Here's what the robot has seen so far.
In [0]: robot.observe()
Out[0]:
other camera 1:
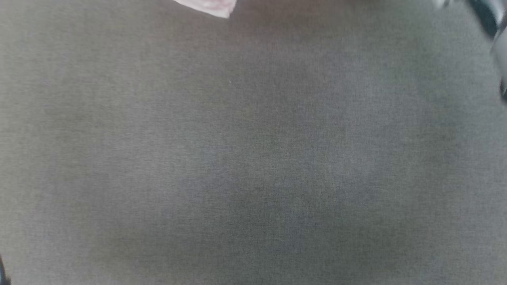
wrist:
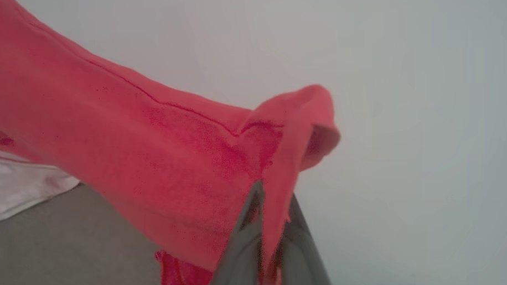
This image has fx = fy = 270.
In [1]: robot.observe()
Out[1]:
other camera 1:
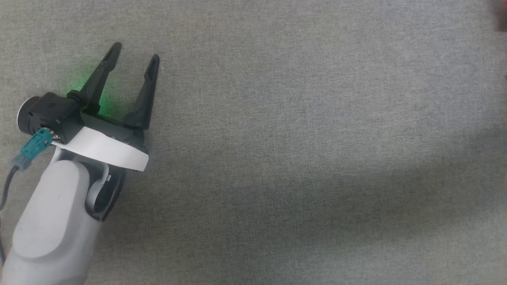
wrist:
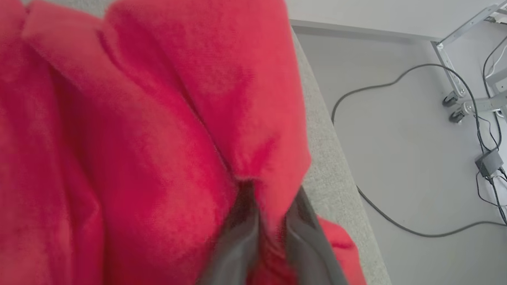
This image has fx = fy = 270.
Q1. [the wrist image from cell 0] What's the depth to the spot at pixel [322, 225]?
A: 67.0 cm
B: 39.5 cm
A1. B

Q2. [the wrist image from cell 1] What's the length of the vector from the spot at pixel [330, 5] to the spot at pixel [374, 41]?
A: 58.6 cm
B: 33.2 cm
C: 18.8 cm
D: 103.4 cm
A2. B

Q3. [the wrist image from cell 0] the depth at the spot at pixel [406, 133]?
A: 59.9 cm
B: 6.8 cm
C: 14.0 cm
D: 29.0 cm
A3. D

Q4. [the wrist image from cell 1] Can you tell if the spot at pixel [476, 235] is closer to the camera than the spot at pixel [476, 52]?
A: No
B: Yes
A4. B

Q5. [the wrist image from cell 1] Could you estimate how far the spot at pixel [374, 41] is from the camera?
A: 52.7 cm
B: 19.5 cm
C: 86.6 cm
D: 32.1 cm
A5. C

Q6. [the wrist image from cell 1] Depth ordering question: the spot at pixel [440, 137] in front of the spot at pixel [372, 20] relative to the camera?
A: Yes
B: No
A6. B

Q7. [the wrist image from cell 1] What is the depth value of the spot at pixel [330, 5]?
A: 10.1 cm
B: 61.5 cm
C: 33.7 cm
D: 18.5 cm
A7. B

